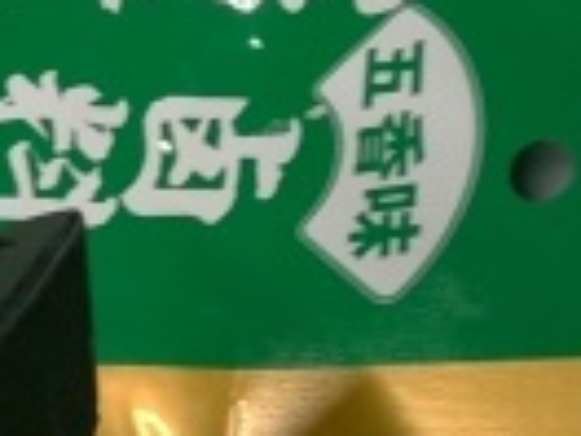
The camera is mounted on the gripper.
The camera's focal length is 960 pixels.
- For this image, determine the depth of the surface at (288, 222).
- about 12.7 centimetres
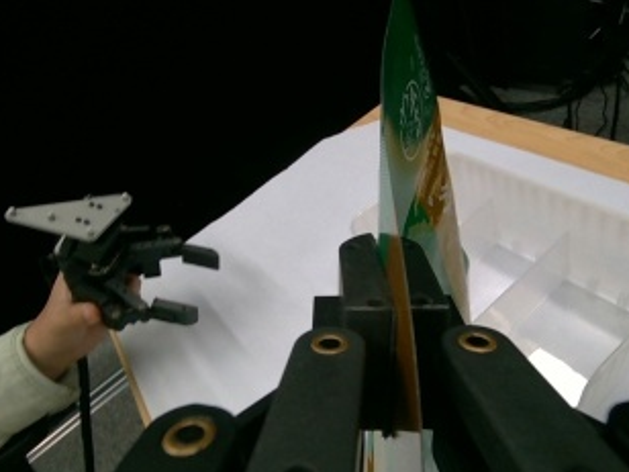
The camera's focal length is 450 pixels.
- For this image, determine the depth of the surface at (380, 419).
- about 7.8 centimetres
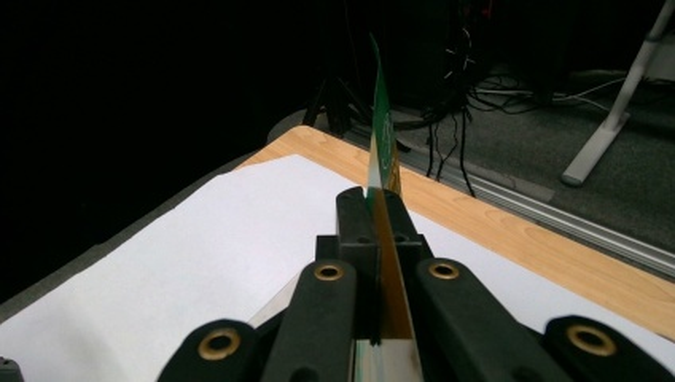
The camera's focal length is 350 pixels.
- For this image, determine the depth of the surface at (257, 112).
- about 137.7 centimetres
